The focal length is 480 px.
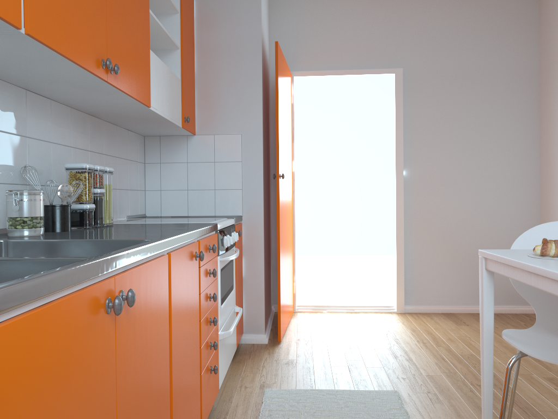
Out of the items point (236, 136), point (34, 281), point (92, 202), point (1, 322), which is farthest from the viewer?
point (236, 136)

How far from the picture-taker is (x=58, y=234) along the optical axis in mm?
1633

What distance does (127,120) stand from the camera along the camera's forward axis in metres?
2.64

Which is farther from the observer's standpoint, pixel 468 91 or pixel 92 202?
pixel 468 91

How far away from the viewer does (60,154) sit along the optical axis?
7.06 ft

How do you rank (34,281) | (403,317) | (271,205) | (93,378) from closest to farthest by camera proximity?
(34,281) → (93,378) → (403,317) → (271,205)

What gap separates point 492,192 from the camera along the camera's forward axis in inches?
159

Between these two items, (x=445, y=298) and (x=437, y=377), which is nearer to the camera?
(x=437, y=377)

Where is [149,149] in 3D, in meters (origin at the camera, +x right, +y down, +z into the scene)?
(-0.79, -0.37, 3.31)

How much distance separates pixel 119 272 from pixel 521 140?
3892 millimetres

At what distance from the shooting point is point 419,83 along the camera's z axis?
13.4 ft

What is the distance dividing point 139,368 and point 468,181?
11.7ft

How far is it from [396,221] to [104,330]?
3.42m

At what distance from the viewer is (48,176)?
2042 mm

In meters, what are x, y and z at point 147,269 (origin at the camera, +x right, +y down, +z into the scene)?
(-0.30, 0.17, 1.23)

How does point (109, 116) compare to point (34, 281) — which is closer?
point (34, 281)

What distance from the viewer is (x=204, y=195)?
10.8 ft

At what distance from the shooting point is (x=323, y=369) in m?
2.76

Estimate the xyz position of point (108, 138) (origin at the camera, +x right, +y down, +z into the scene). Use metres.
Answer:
(-0.87, -0.37, 2.69)

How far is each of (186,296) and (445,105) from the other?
10.5 feet

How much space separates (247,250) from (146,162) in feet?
3.00

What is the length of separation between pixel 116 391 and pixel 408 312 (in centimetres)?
346

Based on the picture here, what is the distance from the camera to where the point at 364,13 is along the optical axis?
410 cm
